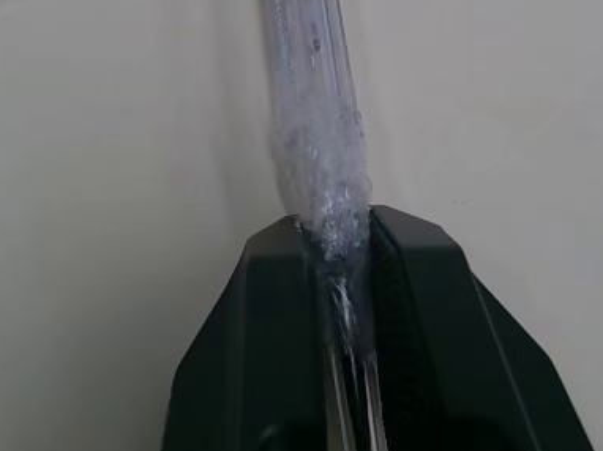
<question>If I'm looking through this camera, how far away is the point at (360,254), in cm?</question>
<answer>About 9 centimeters from the camera.</answer>
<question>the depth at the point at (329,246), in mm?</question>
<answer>It's 86 millimeters away.</answer>
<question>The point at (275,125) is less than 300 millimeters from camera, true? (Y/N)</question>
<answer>Y</answer>
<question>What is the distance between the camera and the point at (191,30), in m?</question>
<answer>Roughly 0.12 meters from the viewpoint.</answer>
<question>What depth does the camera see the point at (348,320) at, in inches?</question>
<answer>The camera is 3 inches from the point at (348,320).</answer>
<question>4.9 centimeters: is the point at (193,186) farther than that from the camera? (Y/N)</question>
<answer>Y</answer>
